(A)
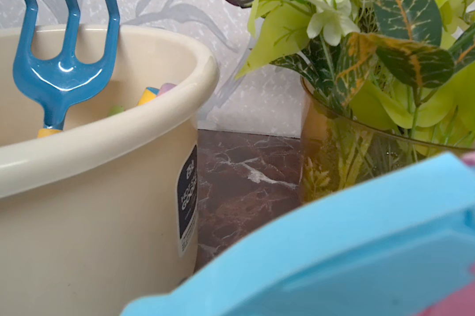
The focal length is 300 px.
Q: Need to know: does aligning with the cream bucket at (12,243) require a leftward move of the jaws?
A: Yep.
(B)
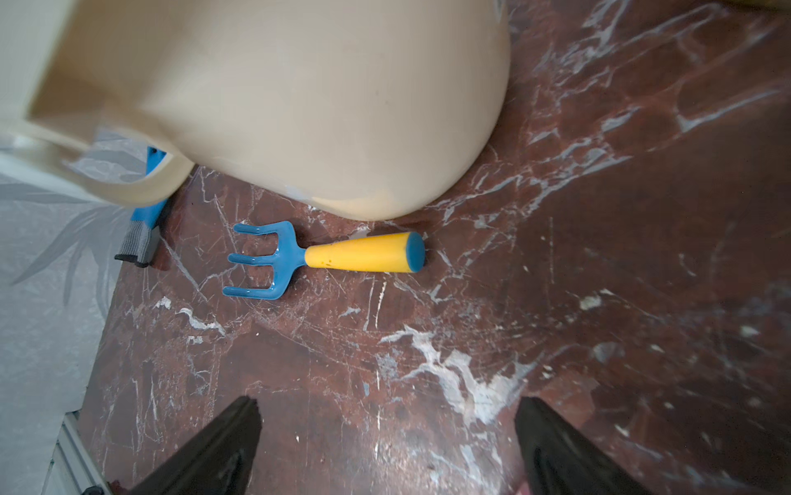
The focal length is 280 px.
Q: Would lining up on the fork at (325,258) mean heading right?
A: Nope.
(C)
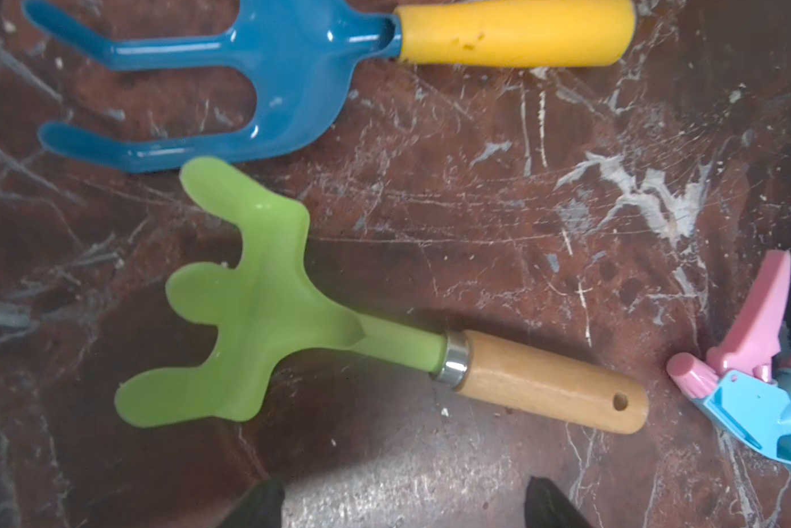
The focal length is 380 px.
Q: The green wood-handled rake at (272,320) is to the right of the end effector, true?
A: Nope.
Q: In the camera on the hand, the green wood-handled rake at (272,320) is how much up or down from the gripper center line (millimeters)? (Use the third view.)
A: A correction of 20mm up.
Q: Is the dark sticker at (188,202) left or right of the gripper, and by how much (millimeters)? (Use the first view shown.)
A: Best guess: 53mm left.
